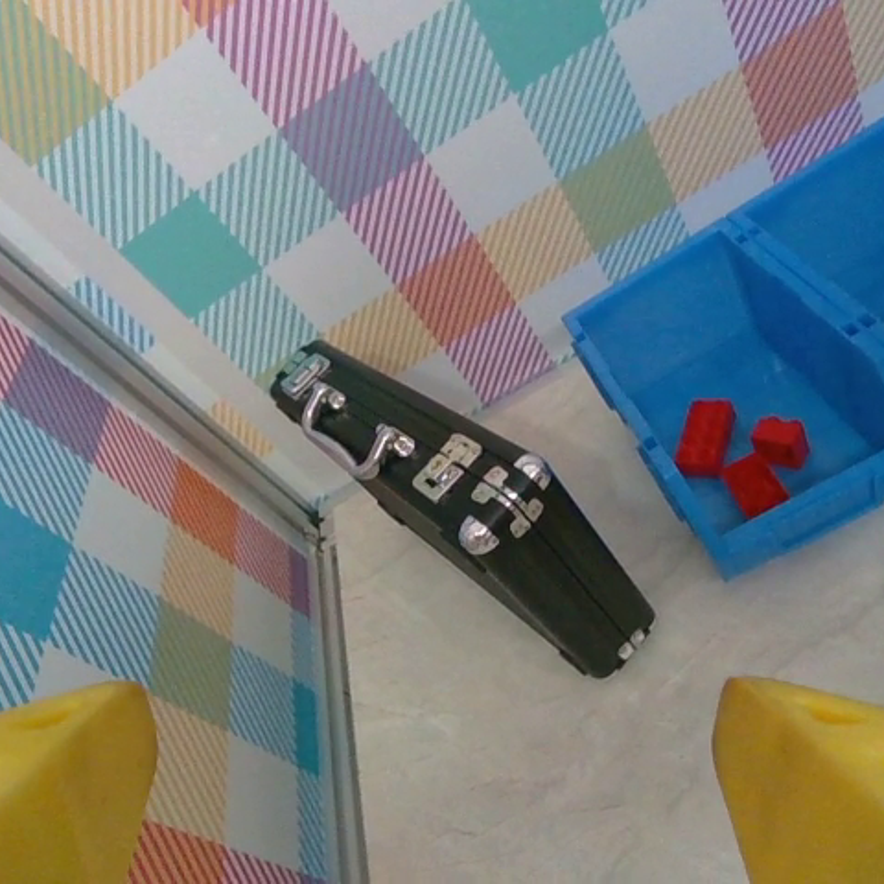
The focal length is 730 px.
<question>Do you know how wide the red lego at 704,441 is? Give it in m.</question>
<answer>0.035 meters</answer>
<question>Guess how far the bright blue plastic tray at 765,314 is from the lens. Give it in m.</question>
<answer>0.584 meters</answer>
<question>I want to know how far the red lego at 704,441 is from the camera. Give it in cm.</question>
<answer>56.5 centimeters</answer>
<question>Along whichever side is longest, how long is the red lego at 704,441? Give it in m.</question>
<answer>0.064 meters</answer>
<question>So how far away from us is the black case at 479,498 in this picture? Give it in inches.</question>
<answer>15.5 inches</answer>
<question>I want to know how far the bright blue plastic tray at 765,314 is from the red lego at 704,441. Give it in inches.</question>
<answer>4.7 inches</answer>
